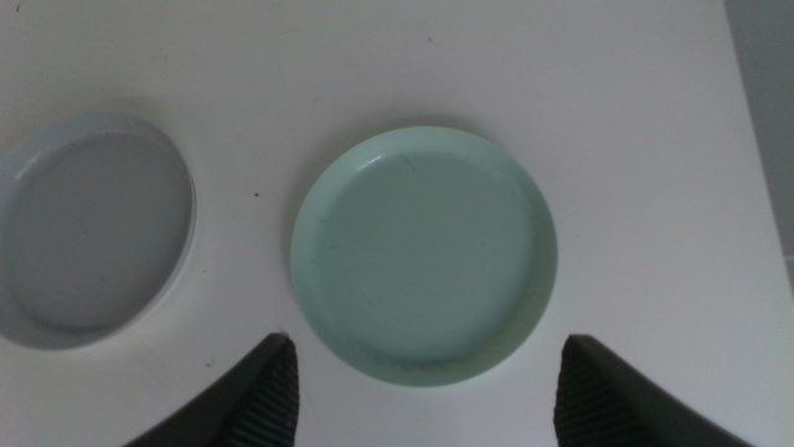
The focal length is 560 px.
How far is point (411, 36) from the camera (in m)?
0.462
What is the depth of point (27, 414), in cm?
40.1
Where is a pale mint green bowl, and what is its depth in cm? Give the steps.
Position in the image: (423, 253)
Opposite edges: (305, 315), (542, 197)
Apparent span = sqrt((542 - 305)**2 + (315 - 197)**2) = 265 px
True span ~ 17.9 cm
Depth = focal length * true span / apparent span = 560 * 17.9 / 265 = 37.8 cm
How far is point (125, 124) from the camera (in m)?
0.463
